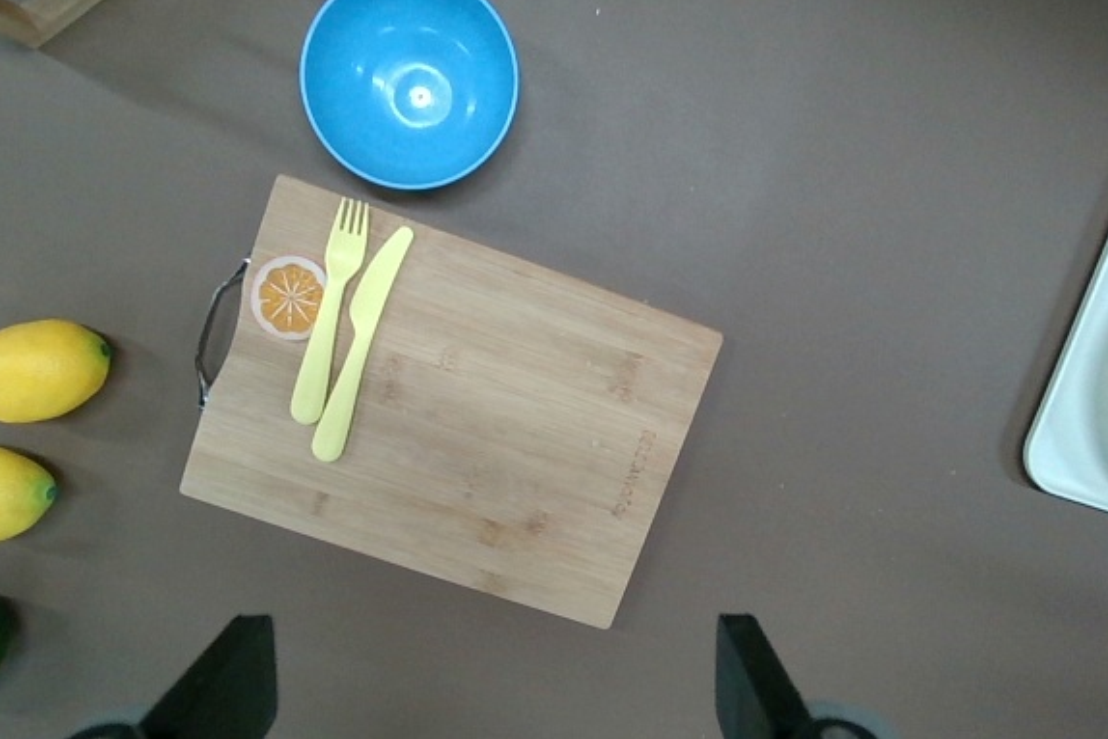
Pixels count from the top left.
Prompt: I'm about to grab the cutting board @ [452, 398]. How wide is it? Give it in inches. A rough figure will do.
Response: Maybe 13 in.

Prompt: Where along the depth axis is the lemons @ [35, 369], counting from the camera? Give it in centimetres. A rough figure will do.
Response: I'd say 48 cm.

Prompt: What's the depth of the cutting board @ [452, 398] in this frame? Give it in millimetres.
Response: About 531 mm.

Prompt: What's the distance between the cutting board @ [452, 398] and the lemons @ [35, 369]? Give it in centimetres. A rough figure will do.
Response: They're about 27 cm apart.

